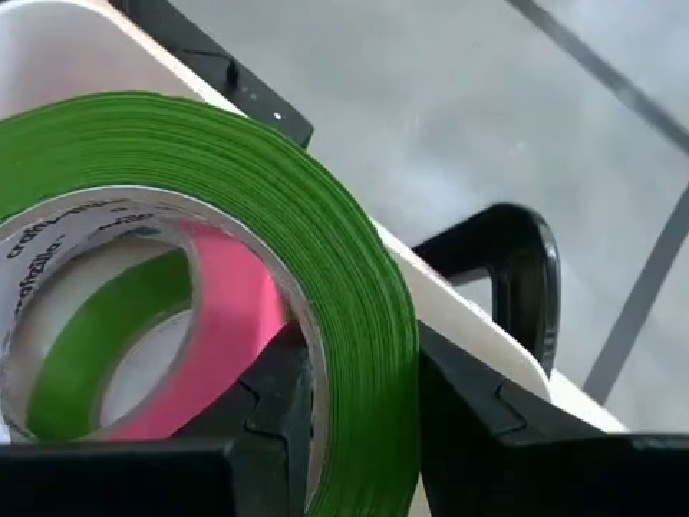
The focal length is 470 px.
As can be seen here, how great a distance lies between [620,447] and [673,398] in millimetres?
1486

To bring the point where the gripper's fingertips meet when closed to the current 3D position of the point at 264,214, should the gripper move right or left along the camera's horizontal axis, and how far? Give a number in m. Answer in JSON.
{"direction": "left", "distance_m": 0.020}

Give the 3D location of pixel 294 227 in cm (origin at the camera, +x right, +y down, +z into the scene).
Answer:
(-1.0, -0.6, 9.0)

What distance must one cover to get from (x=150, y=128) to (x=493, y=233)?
165 millimetres

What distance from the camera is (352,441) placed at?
0.087m

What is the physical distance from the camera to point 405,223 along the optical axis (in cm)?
117.2

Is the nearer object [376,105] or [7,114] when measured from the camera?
[7,114]

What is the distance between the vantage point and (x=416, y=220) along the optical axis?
3.881 feet

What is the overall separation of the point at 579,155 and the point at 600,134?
0.122 metres

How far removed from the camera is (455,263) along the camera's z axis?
0.776 ft

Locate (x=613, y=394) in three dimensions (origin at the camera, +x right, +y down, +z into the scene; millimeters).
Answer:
(670, 339, 1191)

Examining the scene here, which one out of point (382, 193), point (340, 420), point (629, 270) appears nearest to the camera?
point (340, 420)

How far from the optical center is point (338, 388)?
3.42 inches

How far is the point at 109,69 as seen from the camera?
139 mm

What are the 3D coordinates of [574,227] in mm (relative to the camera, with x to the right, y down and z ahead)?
(630, -85, 1307)

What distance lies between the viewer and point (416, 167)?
122.1cm

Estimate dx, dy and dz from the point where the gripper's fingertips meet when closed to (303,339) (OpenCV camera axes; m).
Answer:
(-0.012, -0.003, -0.018)

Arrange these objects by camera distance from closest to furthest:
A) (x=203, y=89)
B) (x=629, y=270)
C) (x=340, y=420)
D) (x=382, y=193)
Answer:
(x=340, y=420), (x=203, y=89), (x=382, y=193), (x=629, y=270)

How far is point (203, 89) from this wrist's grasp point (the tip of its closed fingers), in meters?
0.084

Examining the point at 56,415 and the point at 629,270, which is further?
the point at 629,270

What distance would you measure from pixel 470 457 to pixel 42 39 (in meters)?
0.158

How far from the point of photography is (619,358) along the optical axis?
122.4 cm

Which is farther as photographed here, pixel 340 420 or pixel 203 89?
pixel 203 89

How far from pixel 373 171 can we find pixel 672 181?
96.2 cm

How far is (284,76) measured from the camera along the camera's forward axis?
46.41 inches

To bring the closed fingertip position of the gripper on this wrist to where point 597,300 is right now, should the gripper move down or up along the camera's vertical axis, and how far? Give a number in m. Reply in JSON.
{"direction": "down", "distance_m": 0.094}

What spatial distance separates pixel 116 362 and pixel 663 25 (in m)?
2.067
